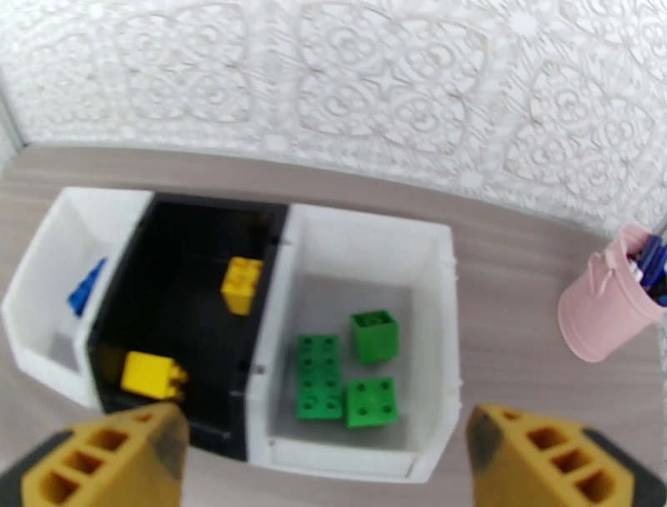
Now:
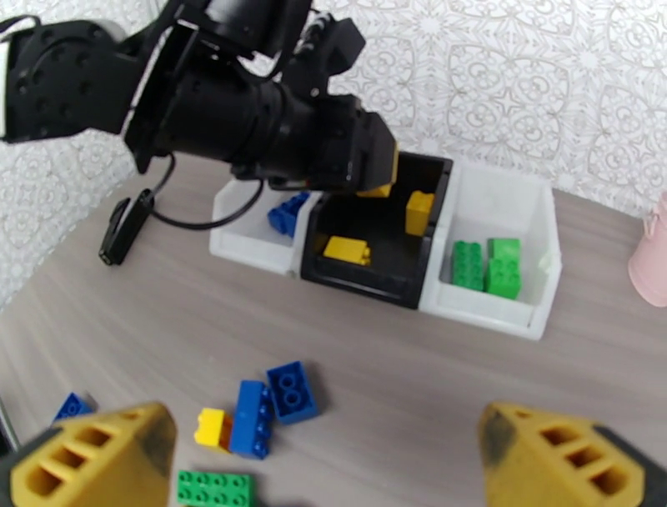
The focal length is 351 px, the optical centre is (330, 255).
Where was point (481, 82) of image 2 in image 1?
[346, 54]
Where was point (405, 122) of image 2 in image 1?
[240, 117]
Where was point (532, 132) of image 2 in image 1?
[423, 120]
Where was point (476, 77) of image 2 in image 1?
[339, 48]
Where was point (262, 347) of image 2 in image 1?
hidden
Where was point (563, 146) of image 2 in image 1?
[469, 138]
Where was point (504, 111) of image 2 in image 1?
[382, 93]
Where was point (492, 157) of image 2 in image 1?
[363, 153]
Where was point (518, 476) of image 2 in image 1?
on the gripper
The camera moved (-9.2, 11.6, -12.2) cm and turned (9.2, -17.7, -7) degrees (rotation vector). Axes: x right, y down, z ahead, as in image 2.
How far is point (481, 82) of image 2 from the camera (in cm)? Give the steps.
Match in image 1: (346, 54)
Lens distortion: too large to triangulate
Depth by eye ≈ 43.0 cm
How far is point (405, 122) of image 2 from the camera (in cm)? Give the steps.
Match in image 1: (240, 117)
Lens distortion: too large to triangulate
Depth by eye ≈ 54.8 cm
